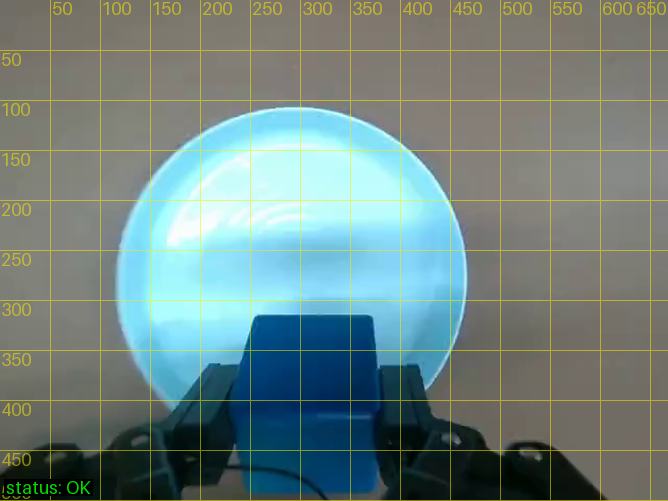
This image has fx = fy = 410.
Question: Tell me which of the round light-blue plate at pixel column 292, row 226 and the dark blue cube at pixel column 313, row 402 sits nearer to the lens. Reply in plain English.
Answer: The dark blue cube is closest.

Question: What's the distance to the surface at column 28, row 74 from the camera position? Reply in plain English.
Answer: The depth is 207 mm.

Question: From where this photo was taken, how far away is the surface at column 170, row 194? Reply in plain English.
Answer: Estimated at 210 mm.

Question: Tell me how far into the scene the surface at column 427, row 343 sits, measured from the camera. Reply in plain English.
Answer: 234 mm or so.

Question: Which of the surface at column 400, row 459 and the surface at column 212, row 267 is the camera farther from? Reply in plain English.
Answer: The surface at column 212, row 267 lies farther out.

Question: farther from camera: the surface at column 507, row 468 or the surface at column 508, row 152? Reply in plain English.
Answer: The surface at column 508, row 152.

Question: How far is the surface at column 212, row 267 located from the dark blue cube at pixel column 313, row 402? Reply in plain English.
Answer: roughly 128 mm

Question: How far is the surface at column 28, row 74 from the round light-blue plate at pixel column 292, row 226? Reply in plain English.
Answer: 156 mm or so.

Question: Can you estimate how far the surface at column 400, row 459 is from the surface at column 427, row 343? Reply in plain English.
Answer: It comes to 130 mm.

